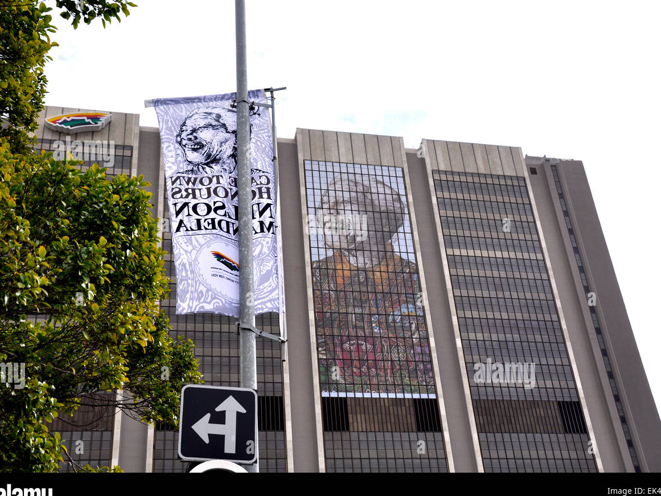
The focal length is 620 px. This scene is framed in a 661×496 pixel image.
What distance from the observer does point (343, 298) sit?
66.5 meters

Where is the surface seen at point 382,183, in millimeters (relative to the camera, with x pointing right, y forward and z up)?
(6199, 74252, 7765)

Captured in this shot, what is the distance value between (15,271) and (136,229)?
11.7 feet

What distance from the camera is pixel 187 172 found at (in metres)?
11.4

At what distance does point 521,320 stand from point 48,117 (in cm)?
5797

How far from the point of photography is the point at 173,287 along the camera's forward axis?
63.5 m

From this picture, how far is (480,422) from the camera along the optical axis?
62821 mm

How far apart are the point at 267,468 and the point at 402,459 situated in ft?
43.0

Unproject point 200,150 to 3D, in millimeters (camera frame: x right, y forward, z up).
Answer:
(-2394, 11490, 1796)

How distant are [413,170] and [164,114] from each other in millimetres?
66649

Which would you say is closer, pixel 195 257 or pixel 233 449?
pixel 233 449

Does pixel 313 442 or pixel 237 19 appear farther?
pixel 313 442

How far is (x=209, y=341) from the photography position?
61.6m

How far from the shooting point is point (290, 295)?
65384mm

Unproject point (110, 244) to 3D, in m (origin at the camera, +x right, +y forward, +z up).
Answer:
(-4.28, 12.14, 0.08)

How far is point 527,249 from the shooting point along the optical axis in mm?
75273

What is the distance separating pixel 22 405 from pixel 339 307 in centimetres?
5501

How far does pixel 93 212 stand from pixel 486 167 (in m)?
72.1

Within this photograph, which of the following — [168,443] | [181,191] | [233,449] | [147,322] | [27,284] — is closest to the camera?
[233,449]

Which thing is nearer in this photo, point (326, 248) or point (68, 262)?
point (68, 262)

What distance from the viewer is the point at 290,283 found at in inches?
2604

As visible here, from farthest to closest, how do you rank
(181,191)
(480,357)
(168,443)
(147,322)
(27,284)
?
(480,357) > (168,443) > (147,322) > (181,191) > (27,284)

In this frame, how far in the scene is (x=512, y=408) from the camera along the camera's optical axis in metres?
64.5
